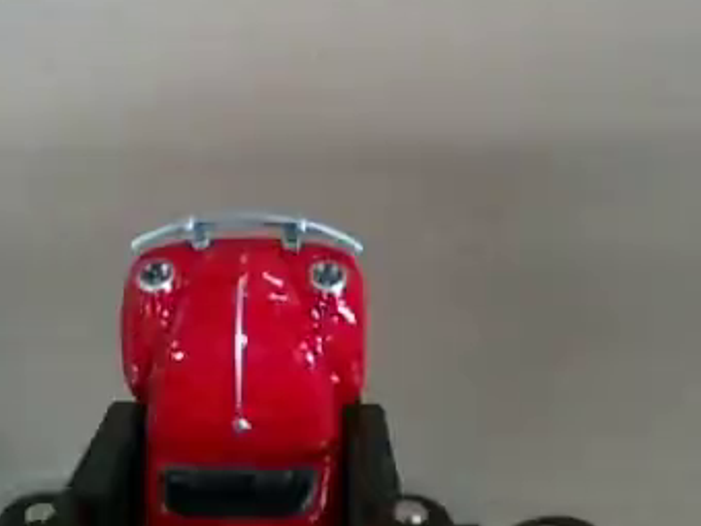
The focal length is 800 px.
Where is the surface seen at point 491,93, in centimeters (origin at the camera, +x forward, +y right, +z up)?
(30.0, 5.3, 6.4)

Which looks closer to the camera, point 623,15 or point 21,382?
point 623,15

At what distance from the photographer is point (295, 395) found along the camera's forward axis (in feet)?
0.433

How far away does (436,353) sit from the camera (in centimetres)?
33.7

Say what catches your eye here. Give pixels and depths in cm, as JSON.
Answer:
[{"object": "red toy car", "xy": [242, 388], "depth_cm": 13.0}]

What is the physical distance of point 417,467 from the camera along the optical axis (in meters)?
0.355

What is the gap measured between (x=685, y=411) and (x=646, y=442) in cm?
2.1

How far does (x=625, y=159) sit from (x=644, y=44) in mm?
44

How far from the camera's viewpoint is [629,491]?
1.213 feet

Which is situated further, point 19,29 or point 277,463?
point 19,29

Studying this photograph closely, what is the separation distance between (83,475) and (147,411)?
0.016 meters

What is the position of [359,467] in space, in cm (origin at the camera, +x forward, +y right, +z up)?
(12.6, 0.1, -3.1)

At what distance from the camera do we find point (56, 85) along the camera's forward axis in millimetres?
283

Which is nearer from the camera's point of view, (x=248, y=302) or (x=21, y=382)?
(x=248, y=302)

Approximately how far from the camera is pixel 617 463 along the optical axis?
1.194ft

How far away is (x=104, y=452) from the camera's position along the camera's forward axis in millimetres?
128

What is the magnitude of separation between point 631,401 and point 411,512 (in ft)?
0.880

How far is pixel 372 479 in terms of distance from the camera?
123 mm
